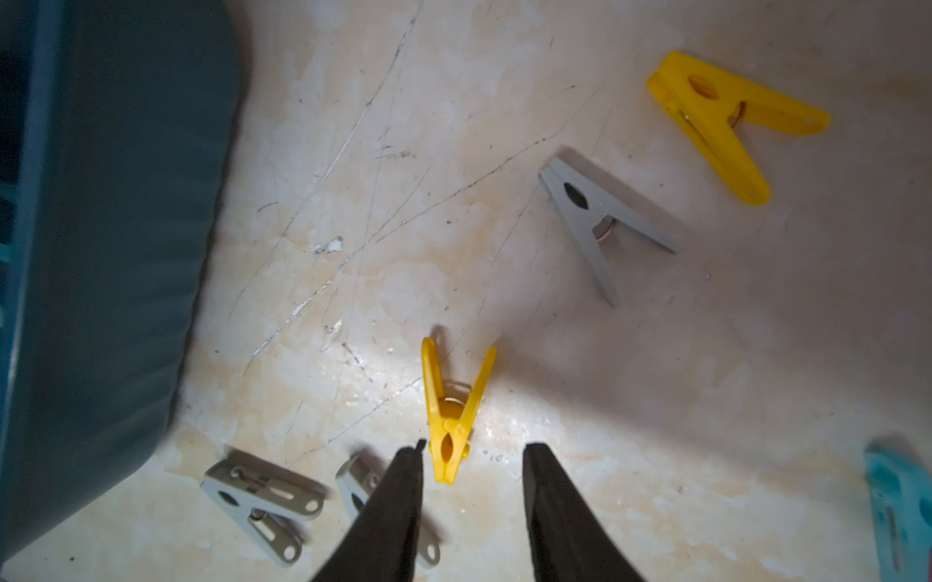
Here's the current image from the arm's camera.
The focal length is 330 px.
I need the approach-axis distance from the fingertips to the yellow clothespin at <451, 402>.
40 mm
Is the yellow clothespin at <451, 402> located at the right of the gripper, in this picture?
No
